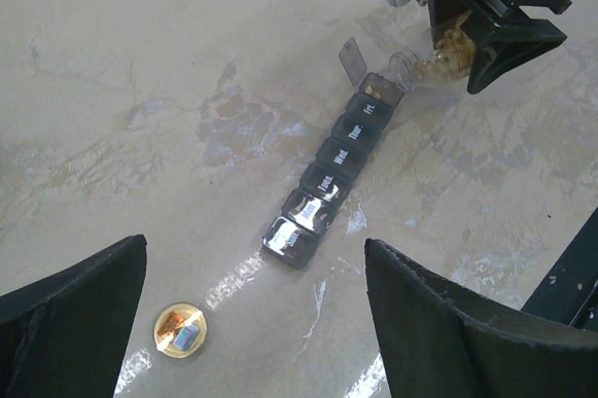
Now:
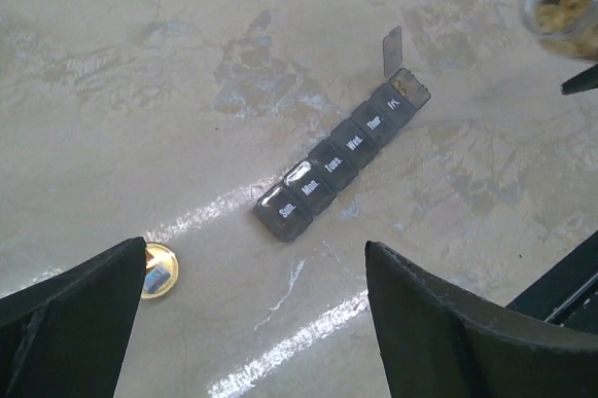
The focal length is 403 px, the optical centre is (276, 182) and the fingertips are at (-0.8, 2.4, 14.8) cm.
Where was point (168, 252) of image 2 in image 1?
[193, 309]
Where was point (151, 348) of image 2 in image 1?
out of view
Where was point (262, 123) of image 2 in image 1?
[252, 165]
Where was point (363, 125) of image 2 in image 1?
[345, 138]
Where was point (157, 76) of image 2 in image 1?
[147, 152]
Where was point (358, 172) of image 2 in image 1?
[353, 183]
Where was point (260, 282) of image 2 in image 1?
[288, 313]
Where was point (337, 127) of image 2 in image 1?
[320, 147]
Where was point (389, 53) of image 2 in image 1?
[350, 65]
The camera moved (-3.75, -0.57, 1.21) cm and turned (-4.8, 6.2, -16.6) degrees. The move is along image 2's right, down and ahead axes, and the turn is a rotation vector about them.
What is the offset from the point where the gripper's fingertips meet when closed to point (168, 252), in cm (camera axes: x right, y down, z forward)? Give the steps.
Same point in image 1: (193, 309)
Lens distortion: small
Corrected for the turn = (193, 309) rotated by (4.8, -6.2, 16.6) degrees = (120, 241)
Disparity in x = 120 - 168 = -48 px
Pixels from centre = 120 - 276 = -156 px
Depth = (focal length · move right - pixels from centre · move ahead) / disparity = (403 · (-3.75) - (-156) · 1.21) / (-48) = (-1511.25 - (-188.76)) / (-48) = -1322.49 / (-48) = 27.6 cm
Right of the camera = (x - centre x) · depth / focal length = (168 - 276) · 27.6 / 403 = -7.4 cm
Down from the camera = (y - centre y) · depth / focal length = (252 - 182) · 27.6 / 403 = 4.8 cm
From the fingertips = (right, down, depth) - fingertips = (-7.4, 4.8, 27.6) - (-0.8, 2.4, 14.8) = (-6.6, 2.4, 12.8) cm
If I closed now, would that point be between the fingertips? no
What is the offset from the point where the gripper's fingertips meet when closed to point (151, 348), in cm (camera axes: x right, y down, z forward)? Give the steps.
Same point in image 1: out of view, so can't triangulate
Estimated depth ≈ 26.5 cm
Right of the camera = (x - centre x) · depth / focal length = (151 - 276) · 26.5 / 403 = -8.2 cm
Down from the camera = (y - centre y) · depth / focal length = (348 - 182) · 26.5 / 403 = 10.9 cm
From the fingertips = (right, down, depth) - fingertips = (-8.2, 10.9, 26.5) - (-0.8, 2.4, 14.8) = (-7.4, 8.5, 11.7) cm
If I closed now, would that point be between the fingertips? no
